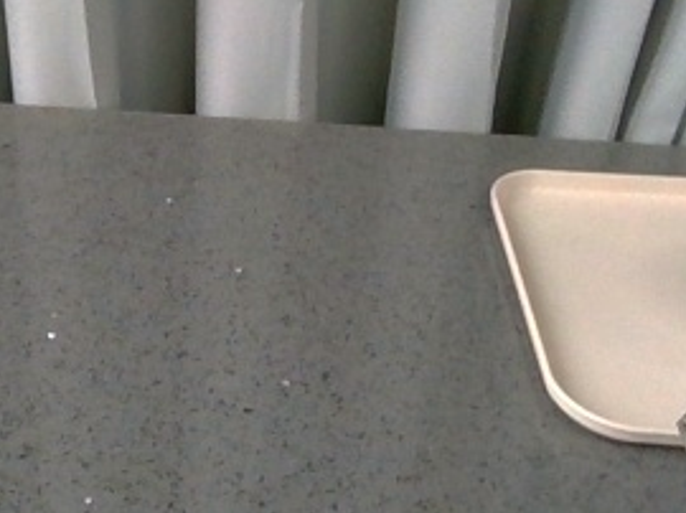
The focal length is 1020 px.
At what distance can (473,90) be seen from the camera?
0.691m

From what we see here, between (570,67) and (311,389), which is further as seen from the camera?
(570,67)

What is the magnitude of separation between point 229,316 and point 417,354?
0.093 meters

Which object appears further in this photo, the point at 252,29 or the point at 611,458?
the point at 252,29

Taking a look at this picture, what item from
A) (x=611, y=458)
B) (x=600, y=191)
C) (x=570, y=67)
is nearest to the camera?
(x=611, y=458)

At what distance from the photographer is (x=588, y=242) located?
0.595 meters

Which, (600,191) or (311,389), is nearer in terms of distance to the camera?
(311,389)

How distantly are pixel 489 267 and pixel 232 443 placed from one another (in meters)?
0.195

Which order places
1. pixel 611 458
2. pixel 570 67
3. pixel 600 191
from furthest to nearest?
pixel 570 67
pixel 600 191
pixel 611 458

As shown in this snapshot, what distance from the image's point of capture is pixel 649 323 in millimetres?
536

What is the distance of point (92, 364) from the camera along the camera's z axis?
0.462 meters

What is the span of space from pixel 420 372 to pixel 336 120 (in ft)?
0.927

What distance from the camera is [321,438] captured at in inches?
17.31

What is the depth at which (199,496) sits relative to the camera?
404 mm

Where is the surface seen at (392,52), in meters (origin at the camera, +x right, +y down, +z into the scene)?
(0.032, -0.139, 0.696)

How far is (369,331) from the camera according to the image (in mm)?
504

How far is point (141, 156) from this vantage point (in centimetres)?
63.3

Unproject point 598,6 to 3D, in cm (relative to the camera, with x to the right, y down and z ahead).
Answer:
(15.6, -15.6, 65.4)

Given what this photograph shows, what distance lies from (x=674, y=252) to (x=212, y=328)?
265 millimetres

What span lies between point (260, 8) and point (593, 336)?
28.7cm

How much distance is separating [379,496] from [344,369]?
3.03 inches

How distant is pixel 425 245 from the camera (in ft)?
1.890

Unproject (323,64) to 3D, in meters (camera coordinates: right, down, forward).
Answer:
(-0.014, -0.130, 0.688)
